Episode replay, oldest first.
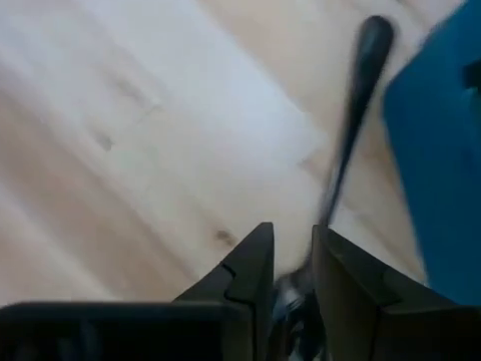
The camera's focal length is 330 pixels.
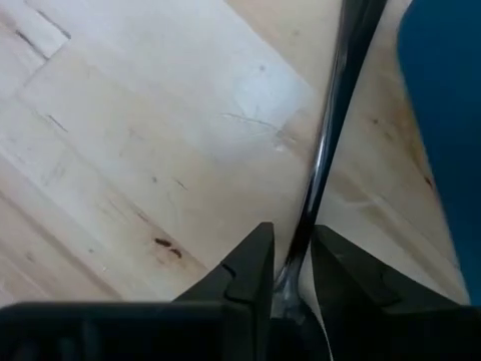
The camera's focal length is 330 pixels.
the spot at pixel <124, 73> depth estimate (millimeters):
111
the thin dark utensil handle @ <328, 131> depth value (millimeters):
111
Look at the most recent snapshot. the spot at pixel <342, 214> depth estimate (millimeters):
112
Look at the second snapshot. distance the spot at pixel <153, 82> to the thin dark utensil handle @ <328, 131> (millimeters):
62
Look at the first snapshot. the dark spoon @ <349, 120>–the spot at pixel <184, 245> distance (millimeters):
105
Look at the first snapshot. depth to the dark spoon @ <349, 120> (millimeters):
165
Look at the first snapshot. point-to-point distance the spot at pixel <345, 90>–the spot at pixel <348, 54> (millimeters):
19
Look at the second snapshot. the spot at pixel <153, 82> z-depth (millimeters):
111
